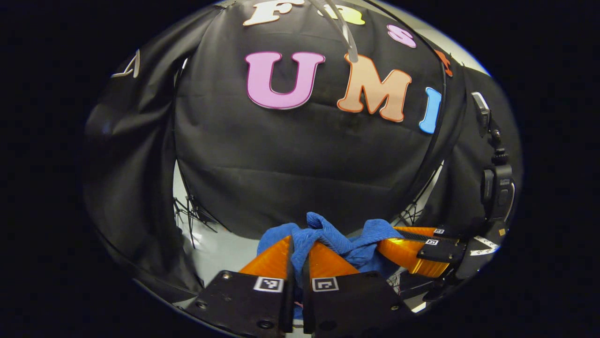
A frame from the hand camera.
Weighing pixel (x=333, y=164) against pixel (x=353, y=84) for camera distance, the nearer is pixel (x=353, y=84).
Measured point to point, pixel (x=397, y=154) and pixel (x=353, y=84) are 0.423 m apart.
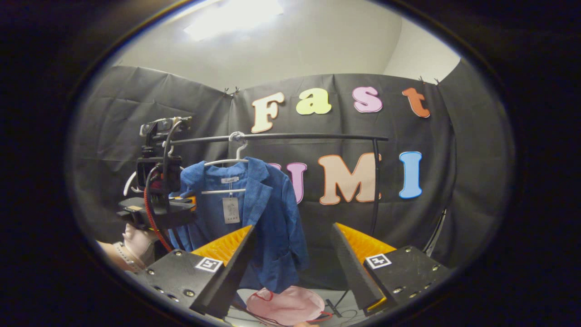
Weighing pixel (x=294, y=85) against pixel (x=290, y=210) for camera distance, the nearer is pixel (x=290, y=210).
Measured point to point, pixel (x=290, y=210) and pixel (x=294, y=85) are 1.051 m apart.
